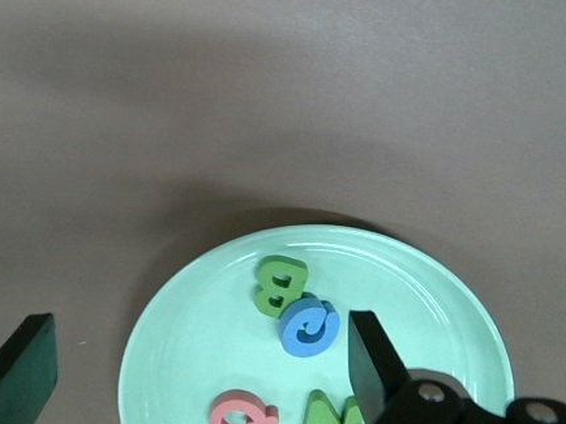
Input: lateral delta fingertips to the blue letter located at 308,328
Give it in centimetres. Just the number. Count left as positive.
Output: -4.9
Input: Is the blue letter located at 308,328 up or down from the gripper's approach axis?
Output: down
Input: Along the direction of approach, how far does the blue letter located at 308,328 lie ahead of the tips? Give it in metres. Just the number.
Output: 0.087
